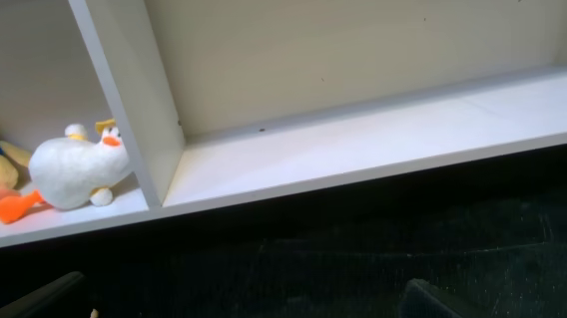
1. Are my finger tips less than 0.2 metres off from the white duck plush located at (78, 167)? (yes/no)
No
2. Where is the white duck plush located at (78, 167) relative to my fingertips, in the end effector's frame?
0.176 metres to the left, 0.073 metres down, 0.223 metres forward
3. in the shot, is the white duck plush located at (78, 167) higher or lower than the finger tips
Higher
